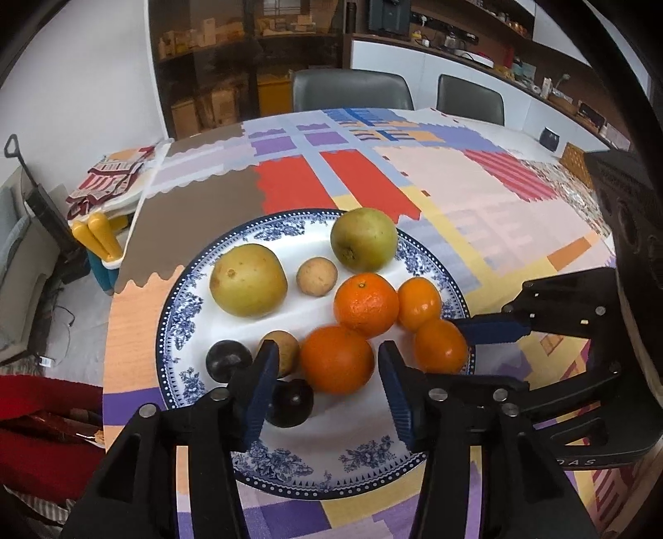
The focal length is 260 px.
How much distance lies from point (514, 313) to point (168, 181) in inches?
16.80

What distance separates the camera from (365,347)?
0.126 meters

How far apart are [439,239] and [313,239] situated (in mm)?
122

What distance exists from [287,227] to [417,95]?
128.0cm

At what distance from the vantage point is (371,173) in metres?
0.303

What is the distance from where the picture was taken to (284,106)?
95.7 centimetres

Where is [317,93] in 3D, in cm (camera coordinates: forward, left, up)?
(51.5, 2.9, 47.4)

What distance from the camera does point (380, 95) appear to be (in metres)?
0.561

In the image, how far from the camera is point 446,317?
0.164m

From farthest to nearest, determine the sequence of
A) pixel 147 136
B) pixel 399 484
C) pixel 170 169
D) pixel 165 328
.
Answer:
pixel 147 136 > pixel 170 169 > pixel 165 328 > pixel 399 484

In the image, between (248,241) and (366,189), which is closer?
(248,241)

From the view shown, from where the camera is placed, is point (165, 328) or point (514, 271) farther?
point (514, 271)

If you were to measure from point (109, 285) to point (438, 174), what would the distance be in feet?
4.804

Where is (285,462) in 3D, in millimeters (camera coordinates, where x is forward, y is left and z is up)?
(107, 22, -93)

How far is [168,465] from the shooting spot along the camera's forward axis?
53 millimetres

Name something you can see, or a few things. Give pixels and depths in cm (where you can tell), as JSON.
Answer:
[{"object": "blue-and-white plate", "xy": [183, 315], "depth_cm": 15.8}, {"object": "smaller orange", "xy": [442, 346], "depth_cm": 12.1}, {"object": "wicker basket", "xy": [576, 163]}, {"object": "large orange", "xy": [336, 358], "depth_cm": 11.9}]

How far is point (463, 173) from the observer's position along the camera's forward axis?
0.332 m

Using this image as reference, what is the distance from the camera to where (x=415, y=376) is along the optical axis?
0.088m
